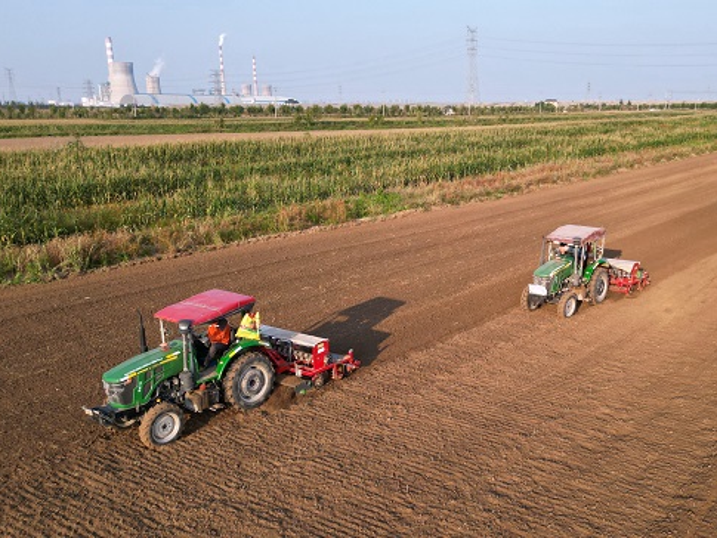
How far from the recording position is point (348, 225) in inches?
869

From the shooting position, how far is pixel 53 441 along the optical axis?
8524mm

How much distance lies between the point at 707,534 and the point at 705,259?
13.1 m

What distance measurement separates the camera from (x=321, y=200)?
993 inches

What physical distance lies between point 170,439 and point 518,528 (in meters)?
4.49

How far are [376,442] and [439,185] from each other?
22.6 m

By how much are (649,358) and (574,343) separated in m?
1.30

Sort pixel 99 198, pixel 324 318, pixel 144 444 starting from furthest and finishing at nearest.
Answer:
pixel 99 198
pixel 324 318
pixel 144 444

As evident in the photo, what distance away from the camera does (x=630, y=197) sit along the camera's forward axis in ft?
91.3

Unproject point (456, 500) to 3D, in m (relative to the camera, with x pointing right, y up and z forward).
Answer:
(1.08, -2.55, 7.07)

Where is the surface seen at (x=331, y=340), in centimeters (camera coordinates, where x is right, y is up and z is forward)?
(-49, -133, 1195)

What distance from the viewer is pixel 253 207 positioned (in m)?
23.4

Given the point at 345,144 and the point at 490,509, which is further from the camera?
the point at 345,144

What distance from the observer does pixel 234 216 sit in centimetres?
2123

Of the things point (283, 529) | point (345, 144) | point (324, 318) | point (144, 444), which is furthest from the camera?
point (345, 144)

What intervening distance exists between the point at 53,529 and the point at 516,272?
1218cm

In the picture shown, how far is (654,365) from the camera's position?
10.6 m

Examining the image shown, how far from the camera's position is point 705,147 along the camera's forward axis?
48.1 m

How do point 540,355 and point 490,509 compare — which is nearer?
point 490,509

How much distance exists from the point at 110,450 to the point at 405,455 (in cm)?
377

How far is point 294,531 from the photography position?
666 cm

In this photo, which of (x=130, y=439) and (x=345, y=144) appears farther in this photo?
(x=345, y=144)

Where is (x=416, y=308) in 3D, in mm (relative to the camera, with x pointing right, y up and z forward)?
(1226, -831, 13612)
